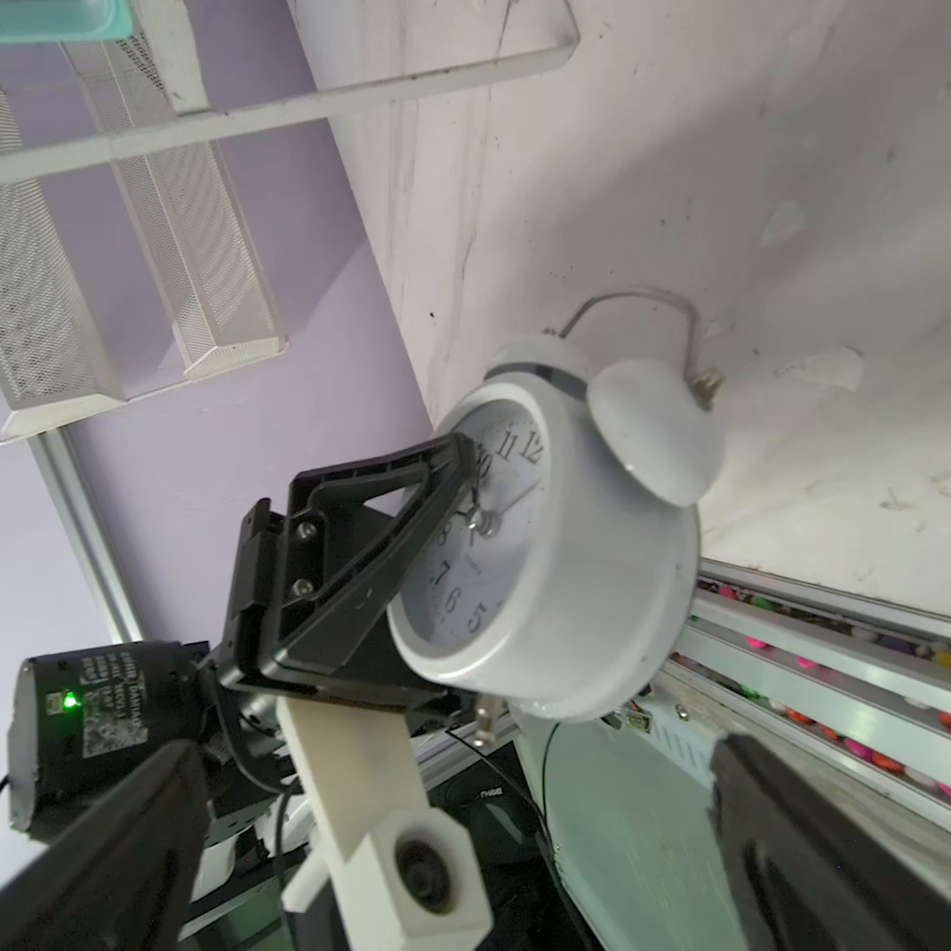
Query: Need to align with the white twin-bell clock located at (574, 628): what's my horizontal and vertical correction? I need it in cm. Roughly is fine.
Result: Right: 3 cm, up: 0 cm.
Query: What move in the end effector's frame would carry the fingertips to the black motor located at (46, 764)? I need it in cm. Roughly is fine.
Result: Left: 14 cm, down: 8 cm, forward: 5 cm.
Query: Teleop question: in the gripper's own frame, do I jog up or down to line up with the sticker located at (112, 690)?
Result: Down.
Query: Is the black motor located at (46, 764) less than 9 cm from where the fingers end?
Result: No.
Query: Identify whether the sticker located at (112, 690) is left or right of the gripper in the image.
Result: Left.
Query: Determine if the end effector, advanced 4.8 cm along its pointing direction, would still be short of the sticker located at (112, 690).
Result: Yes.
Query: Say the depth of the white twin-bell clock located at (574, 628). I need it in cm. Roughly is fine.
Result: 12 cm.
